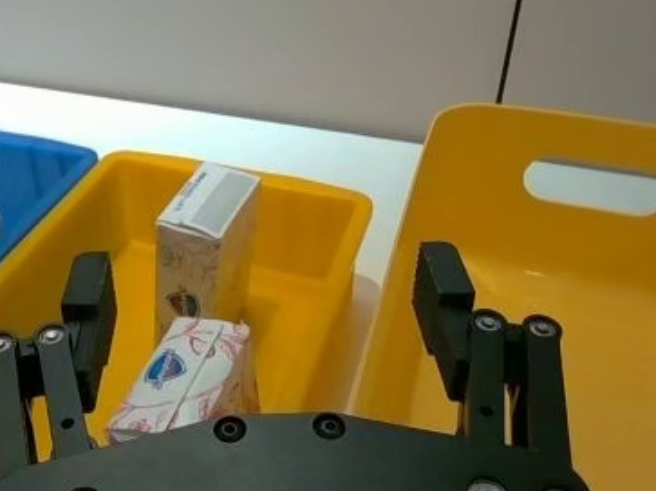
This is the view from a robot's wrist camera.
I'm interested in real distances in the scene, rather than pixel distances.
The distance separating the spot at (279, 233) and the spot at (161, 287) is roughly 114 mm.
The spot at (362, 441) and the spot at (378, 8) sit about 481 mm from each other.
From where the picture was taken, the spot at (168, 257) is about 341 mm away.
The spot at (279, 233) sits 453 mm from the camera.
